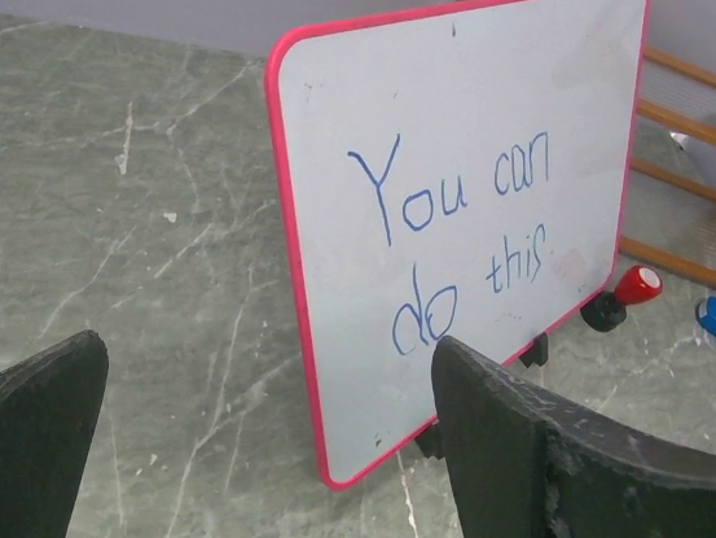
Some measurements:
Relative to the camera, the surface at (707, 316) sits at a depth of 27 in.
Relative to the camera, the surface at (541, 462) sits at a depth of 3 in.
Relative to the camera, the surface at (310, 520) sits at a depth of 16 in.
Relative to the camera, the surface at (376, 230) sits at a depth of 14 in.
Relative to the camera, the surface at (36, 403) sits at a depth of 4 in.
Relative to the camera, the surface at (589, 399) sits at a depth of 22 in.
